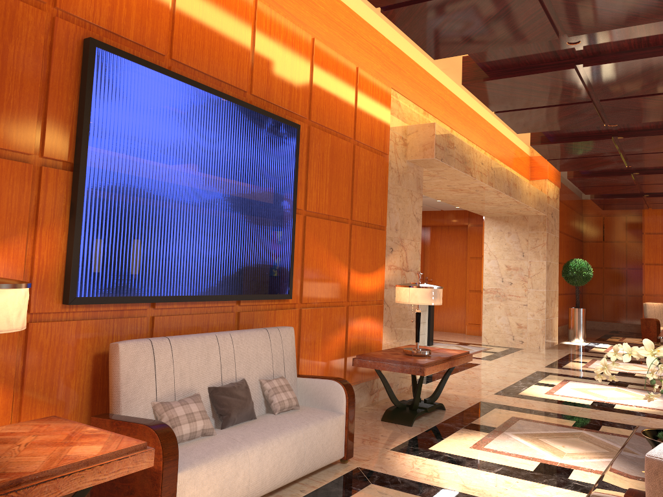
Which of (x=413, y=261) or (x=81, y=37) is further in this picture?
(x=413, y=261)

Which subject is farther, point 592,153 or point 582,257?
point 582,257

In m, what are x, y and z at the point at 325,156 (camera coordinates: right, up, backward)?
(-0.05, 0.63, -5.25)

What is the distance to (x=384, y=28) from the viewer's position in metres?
6.39

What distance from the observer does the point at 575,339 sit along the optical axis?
13328 millimetres

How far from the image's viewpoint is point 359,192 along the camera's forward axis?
5.78 meters

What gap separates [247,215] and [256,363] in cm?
107

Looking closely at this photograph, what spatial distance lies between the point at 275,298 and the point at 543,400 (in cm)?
386

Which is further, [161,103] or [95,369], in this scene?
[161,103]

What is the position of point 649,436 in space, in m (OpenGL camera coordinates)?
(1.56, -1.04, -2.82)

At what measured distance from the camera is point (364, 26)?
19.5 feet

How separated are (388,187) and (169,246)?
3.33 m

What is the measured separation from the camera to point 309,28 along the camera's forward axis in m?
5.09

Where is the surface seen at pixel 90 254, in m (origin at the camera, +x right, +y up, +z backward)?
(-1.31, -0.16, -3.12)

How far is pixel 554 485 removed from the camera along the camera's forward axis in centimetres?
386

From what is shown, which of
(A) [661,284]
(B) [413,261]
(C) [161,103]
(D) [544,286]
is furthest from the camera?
(A) [661,284]

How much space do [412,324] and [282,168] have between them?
10.5 feet

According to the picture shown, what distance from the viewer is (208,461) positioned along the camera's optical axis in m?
2.95

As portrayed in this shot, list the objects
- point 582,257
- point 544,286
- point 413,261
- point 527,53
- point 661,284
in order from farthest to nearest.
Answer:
point 582,257
point 661,284
point 544,286
point 413,261
point 527,53

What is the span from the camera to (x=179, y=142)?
3677 mm

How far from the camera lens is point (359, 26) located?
19.2 ft

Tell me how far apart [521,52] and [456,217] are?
9374 mm

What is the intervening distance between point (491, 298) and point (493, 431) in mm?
7399
